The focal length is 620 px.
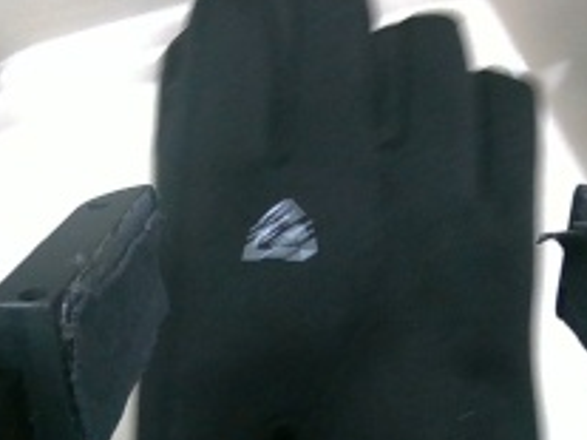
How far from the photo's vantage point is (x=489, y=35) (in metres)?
0.23

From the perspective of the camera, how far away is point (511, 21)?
0.23 meters

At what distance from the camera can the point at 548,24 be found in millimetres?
224

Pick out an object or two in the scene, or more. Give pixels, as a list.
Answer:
- small silver logo [284,231]
- glove [344,319]

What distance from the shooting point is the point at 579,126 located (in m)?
0.22

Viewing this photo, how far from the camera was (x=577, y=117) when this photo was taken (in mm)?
221

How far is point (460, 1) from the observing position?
0.764 feet

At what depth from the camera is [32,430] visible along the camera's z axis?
2.91 inches
